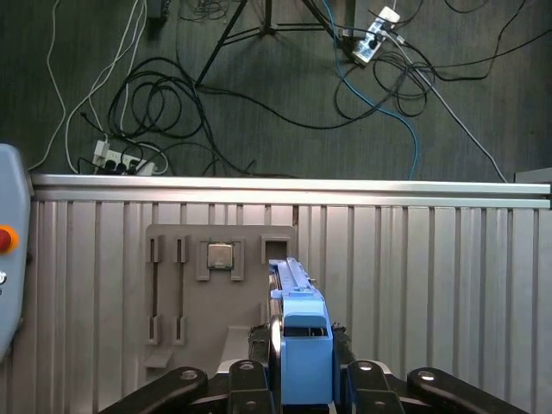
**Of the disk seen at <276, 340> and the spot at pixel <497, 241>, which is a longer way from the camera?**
the spot at pixel <497, 241>

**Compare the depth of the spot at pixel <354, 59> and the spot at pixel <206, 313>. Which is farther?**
the spot at pixel <354, 59>

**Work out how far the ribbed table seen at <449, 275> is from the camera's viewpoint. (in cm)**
49.3cm

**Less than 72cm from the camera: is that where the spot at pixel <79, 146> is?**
no

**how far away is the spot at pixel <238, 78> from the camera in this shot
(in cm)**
129.7cm

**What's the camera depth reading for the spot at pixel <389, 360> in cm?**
48.8cm

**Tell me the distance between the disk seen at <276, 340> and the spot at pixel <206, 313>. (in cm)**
36.4cm

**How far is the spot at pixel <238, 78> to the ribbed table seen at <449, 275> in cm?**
107.9cm

